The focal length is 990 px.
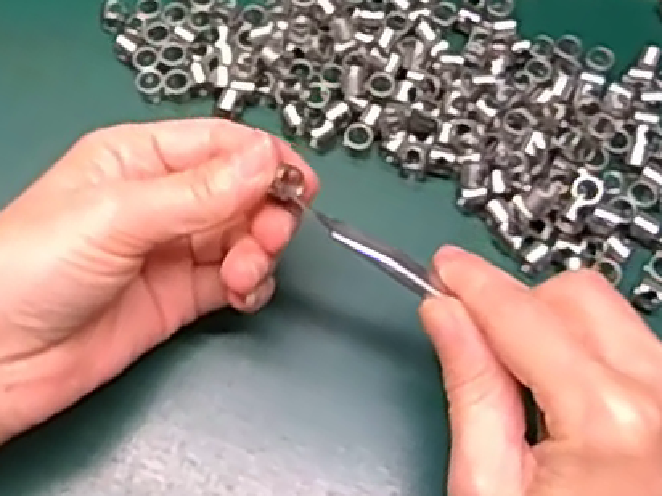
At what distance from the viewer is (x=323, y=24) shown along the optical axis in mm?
362

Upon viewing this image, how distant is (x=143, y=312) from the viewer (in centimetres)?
29.9

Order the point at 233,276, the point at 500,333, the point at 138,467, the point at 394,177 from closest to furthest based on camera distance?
the point at 500,333 < the point at 233,276 < the point at 138,467 < the point at 394,177

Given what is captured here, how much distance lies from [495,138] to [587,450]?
0.148 meters

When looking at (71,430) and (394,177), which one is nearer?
(71,430)

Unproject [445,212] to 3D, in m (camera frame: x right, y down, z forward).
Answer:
(0.041, -0.013, 0.354)

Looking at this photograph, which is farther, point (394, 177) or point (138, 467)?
point (394, 177)

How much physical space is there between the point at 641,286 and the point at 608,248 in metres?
0.017

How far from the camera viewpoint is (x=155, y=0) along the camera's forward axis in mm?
370

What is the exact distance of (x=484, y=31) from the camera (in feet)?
1.199

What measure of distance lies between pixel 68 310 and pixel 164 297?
0.150 ft

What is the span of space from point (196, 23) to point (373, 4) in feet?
0.223

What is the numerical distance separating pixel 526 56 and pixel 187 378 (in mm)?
169

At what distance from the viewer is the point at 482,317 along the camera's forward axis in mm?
254

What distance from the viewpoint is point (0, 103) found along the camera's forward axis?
36.7 centimetres

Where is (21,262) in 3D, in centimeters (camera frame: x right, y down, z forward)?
(-8.1, 0.3, 25.8)

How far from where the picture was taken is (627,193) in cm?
34.6

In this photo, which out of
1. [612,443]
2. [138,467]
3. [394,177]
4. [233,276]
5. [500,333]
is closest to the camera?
[612,443]

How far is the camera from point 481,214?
34.9cm

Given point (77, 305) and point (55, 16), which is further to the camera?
point (55, 16)

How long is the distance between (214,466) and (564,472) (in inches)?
4.93

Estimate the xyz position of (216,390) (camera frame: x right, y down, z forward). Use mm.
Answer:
(-37, 46, 325)

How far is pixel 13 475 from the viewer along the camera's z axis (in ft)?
1.036
